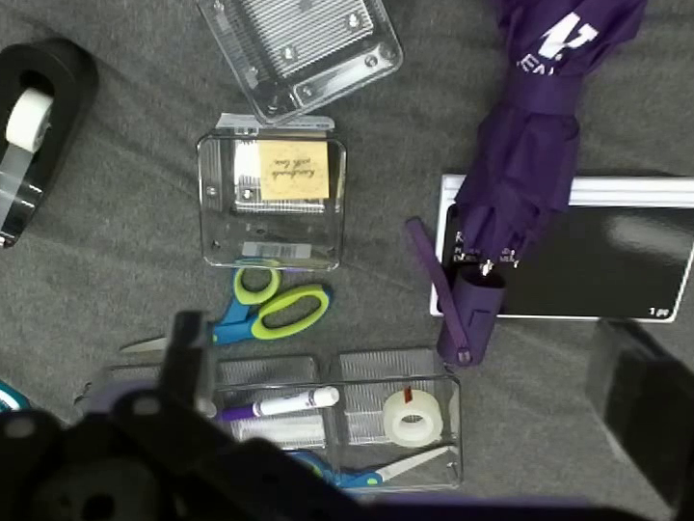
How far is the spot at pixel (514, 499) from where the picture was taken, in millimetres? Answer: ~707 millimetres
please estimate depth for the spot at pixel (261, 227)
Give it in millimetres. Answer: ~521 millimetres
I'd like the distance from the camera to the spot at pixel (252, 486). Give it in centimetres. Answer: ~8.8 centimetres
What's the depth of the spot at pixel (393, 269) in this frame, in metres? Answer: ~0.582 metres
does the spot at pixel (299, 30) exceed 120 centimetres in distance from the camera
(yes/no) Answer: No
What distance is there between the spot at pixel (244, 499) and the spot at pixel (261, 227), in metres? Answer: ~0.441 metres
